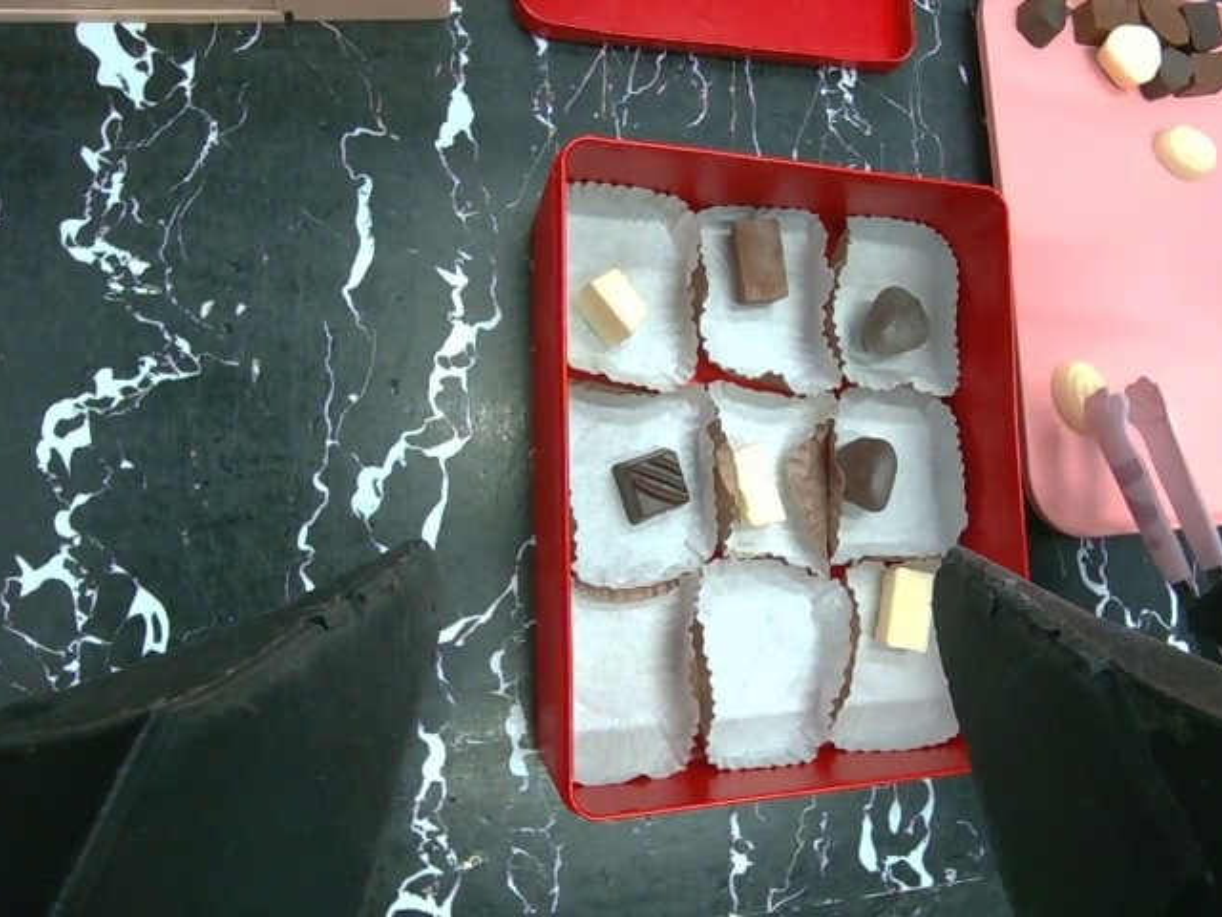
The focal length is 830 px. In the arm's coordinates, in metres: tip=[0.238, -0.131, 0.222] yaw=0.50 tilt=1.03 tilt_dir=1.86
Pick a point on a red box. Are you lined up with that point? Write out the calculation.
Red box: at (552, 478)
Spot straight below the gripper: (542, 567)
Error right in the picture ≈ 0.003 m
Error up in the picture ≈ 0.033 m
Picture right, in the arm's axes = (cos(yaw), sin(yaw)) = (cos(0.50), sin(0.50)) = (0.878, 0.479)
Picture up, in the arm's axes = (-sin(yaw), cos(yaw)) = (-0.479, 0.878)
Move = error right × picture right + error up × picture up = 0.003 × (0.878, 0.479) + 0.033 × (-0.479, 0.878) = (-0.013, 0.030) m
New position = tip + move = (0.238, -0.131) + (-0.013, 0.030) = (0.225, -0.101) m
Length of the move = √((-0.013)² + 0.030²) = 0.033 m
Lined up (within 0.02 m)? 0.033 ≥ 0.02, so no
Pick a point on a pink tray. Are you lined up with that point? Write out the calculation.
Pink tray: at (1144, 287)
Spot straight below the gripper: (542, 567)
Error right in the picture ≈ 0.335 m
Error up in the picture ≈ 0.154 m
Picture right, in the arm's axes = (cos(yaw), sin(yaw)) = (cos(0.50), sin(0.50)) = (0.878, 0.479)
Picture up, in the arm's axes = (-sin(yaw), cos(yaw)) = (-0.479, 0.878)
Move = error right × picture right + error up × picture up = 0.335 × (0.878, 0.479) + 0.154 × (-0.479, 0.878) = (0.220, 0.296) m
New position = tip + move = (0.238, -0.131) + (0.220, 0.296) = (0.458, 0.165) m
Length of the move = √(0.220² + 0.296²) = 0.369 m
Lined up (within 0.02 m)? 0.369 ≥ 0.02, so no
